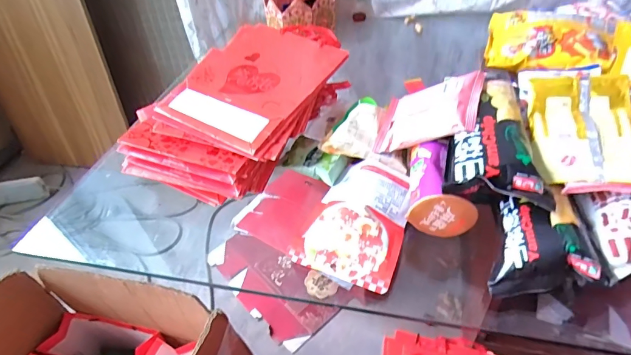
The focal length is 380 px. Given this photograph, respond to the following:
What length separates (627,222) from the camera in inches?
15.10

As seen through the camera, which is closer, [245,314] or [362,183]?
[362,183]

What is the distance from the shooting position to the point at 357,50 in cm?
104.1

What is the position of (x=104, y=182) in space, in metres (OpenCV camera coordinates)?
(-0.702, 0.015, 1.278)

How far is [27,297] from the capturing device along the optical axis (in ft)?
1.981

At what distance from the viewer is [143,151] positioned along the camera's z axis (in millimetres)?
539

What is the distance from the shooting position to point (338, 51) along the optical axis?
25.14 inches

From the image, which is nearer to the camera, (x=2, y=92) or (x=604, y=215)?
(x=604, y=215)

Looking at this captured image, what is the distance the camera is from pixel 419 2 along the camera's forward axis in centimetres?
92.7

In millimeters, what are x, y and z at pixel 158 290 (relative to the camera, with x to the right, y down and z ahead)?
(-214, 155, 524)

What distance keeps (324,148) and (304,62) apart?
0.565ft

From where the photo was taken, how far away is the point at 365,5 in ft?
3.237

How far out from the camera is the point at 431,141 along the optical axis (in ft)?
1.572

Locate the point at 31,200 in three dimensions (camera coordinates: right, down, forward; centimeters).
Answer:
(-101.1, 8.3, 136.5)

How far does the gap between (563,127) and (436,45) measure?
0.613 metres

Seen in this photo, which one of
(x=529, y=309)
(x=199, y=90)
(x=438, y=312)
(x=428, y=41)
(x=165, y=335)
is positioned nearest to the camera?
(x=199, y=90)

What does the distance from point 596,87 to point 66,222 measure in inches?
58.40

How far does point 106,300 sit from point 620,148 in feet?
2.293

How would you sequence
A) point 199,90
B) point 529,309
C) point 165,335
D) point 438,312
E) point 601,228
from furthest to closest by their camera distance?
1. point 438,312
2. point 529,309
3. point 165,335
4. point 199,90
5. point 601,228

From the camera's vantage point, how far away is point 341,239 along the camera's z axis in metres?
0.455

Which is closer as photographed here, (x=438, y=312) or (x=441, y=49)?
(x=438, y=312)

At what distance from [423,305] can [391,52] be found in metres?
0.645

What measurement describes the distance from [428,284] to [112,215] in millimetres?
978
